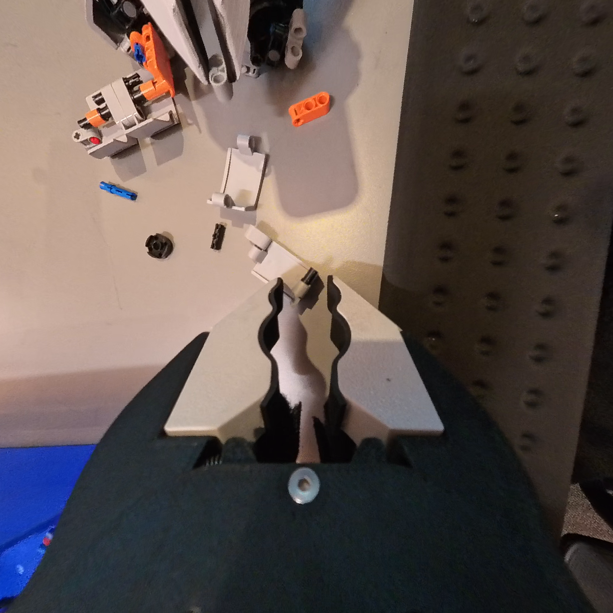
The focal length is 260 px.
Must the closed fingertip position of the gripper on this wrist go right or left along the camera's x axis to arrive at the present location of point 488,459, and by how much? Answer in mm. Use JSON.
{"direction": "right", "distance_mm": 40}

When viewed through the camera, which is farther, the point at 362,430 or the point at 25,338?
the point at 25,338

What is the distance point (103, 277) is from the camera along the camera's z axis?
0.177 metres

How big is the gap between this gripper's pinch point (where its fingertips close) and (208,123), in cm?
11.8

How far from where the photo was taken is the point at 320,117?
0.496 feet

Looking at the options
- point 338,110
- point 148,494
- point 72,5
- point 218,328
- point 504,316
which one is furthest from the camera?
point 72,5

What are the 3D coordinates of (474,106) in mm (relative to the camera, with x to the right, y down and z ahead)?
(79, -94, 121)

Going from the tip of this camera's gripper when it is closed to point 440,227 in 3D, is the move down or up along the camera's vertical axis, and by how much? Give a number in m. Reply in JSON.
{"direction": "up", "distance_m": 0.023}

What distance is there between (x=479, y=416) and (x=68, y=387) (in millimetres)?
248

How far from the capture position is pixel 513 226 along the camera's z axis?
0.396 ft

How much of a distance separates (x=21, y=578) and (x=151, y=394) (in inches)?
11.01

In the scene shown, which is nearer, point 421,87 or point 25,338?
point 421,87

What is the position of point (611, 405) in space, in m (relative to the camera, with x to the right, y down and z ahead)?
(0.161, 0.052, 0.136)

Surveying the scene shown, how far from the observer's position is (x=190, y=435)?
0.203 feet

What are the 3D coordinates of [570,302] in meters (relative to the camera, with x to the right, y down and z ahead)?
(0.122, -0.002, 0.119)

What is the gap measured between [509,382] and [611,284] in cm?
6.6

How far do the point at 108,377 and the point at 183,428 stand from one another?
161 millimetres

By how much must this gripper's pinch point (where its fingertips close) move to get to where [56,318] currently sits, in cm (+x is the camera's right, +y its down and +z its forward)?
(-17.9, 2.4, 3.2)

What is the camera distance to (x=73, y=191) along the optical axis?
0.178 meters

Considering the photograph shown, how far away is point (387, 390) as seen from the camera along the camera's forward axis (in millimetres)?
72

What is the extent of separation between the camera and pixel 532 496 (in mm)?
51

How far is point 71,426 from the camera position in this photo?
0.186 meters

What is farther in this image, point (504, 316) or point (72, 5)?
point (72, 5)

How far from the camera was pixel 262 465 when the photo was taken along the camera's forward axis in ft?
0.171

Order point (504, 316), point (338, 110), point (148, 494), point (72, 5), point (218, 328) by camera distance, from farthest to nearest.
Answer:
point (72, 5), point (338, 110), point (504, 316), point (218, 328), point (148, 494)

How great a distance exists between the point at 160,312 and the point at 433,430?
0.561 feet

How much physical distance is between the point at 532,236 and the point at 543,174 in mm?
28
